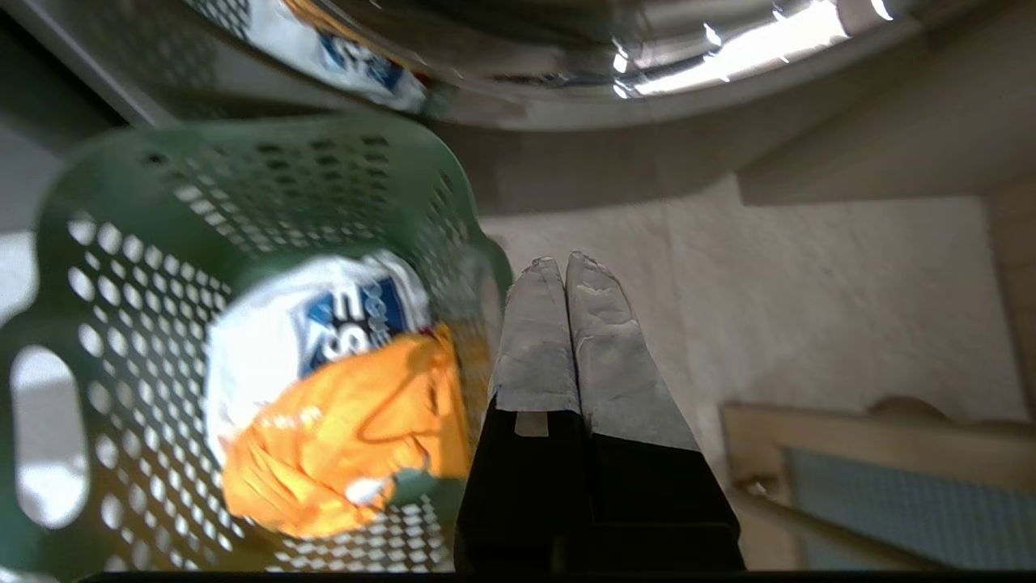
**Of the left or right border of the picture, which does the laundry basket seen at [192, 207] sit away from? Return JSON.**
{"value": "right"}

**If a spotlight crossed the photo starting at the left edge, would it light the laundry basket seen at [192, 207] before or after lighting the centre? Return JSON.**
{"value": "before"}

